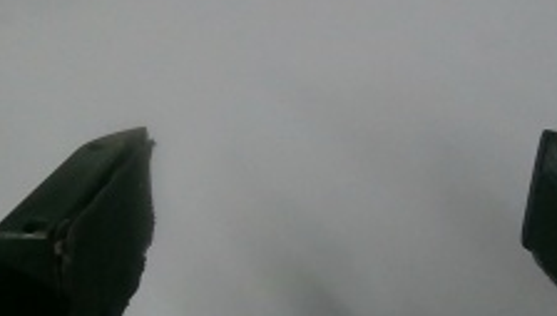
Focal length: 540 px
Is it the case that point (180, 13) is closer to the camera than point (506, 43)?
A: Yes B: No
B
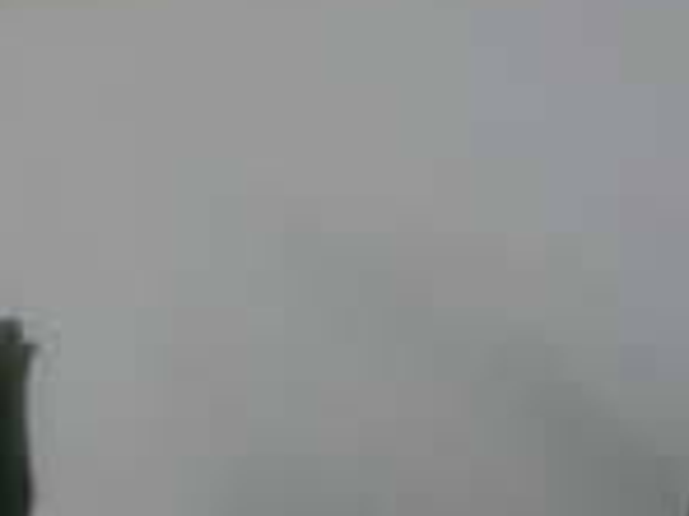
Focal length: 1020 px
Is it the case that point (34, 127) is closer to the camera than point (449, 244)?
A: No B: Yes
A
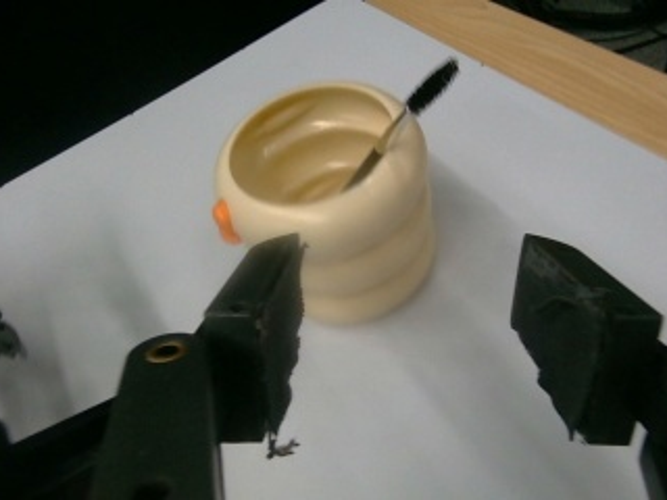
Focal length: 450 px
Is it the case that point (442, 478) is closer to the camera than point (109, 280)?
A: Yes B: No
A
